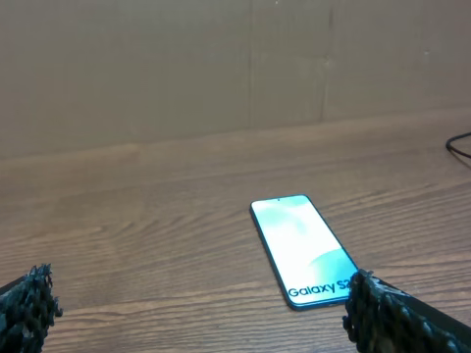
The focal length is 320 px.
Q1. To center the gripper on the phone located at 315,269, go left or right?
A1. right

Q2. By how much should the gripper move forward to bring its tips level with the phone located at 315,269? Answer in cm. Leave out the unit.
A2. 16.4

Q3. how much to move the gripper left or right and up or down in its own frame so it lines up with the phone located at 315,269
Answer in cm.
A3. right 10.7 and down 14.1

